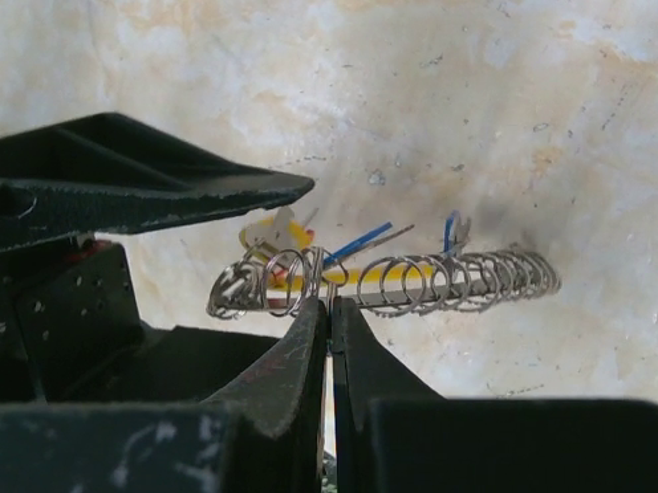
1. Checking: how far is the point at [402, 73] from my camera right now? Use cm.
26.0 cm, roughly.
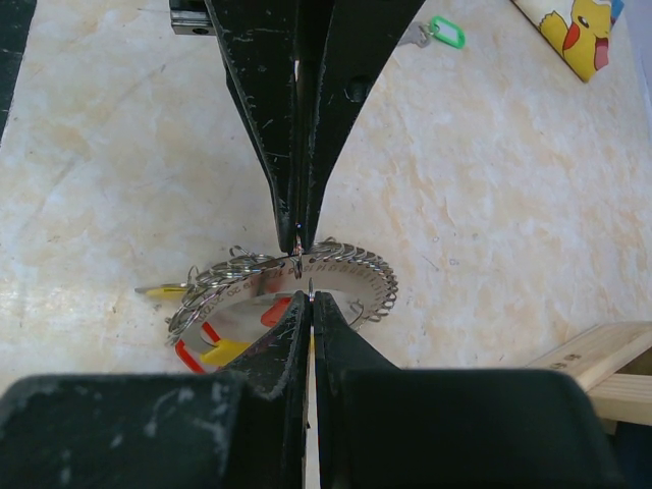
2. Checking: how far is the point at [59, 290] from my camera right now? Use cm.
20.1 cm, roughly.
